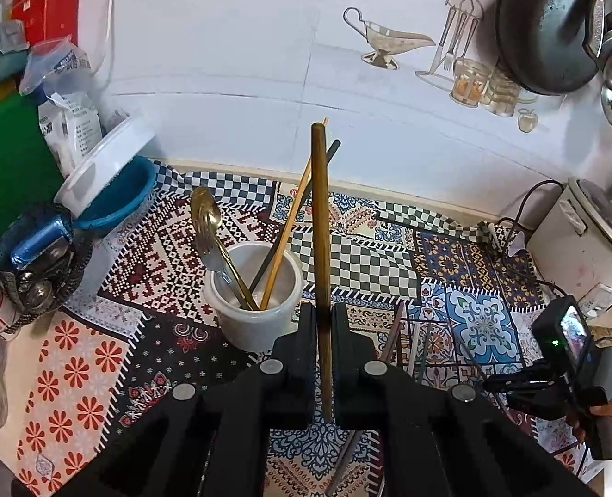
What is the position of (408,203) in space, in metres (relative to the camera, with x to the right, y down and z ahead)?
(0.183, -0.080, 0.482)

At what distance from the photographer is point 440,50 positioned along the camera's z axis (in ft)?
0.963

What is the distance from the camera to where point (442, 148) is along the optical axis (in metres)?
0.409

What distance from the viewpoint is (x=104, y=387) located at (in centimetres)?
22.9

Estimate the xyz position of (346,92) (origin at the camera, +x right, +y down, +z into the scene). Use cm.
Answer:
(5.5, -22.4, 36.2)

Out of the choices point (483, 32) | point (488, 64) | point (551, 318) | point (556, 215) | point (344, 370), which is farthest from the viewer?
point (556, 215)

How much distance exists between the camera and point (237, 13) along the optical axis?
27.9 cm

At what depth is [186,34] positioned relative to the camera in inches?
11.72

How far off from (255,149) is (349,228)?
202mm

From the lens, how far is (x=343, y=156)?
1.449 feet

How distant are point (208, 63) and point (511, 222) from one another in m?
0.640

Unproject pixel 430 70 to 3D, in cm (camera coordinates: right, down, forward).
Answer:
(17.4, -25.4, 31.9)

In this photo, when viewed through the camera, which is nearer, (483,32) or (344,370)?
(344,370)

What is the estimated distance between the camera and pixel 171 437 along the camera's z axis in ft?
0.171

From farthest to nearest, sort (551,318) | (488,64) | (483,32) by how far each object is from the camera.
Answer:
(488,64), (483,32), (551,318)

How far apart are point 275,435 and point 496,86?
1.797 feet

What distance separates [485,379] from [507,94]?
1.412ft

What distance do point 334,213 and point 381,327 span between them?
201 mm

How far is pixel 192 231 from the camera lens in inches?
15.96

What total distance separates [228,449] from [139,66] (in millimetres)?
501

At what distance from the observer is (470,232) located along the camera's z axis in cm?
49.0

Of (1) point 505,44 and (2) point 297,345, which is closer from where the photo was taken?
(2) point 297,345
